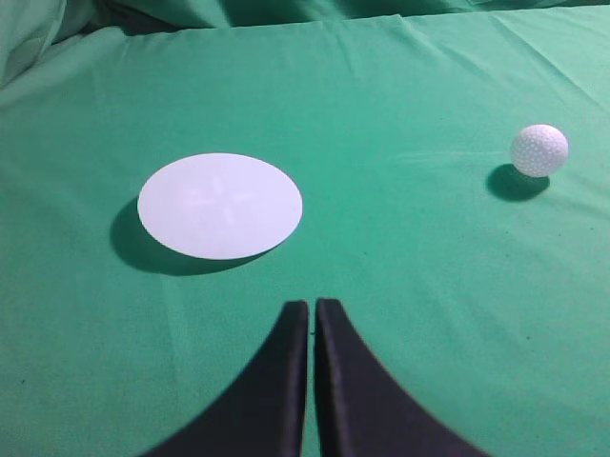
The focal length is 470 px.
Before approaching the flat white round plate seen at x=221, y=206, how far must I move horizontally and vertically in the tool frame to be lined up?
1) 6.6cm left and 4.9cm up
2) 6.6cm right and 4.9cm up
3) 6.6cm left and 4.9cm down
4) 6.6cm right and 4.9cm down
3) 6.6cm left and 4.9cm down
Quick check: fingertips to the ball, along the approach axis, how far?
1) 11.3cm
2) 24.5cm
2) 24.5cm
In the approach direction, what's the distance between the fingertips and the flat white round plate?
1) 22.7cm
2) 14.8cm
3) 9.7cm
1) 22.7cm
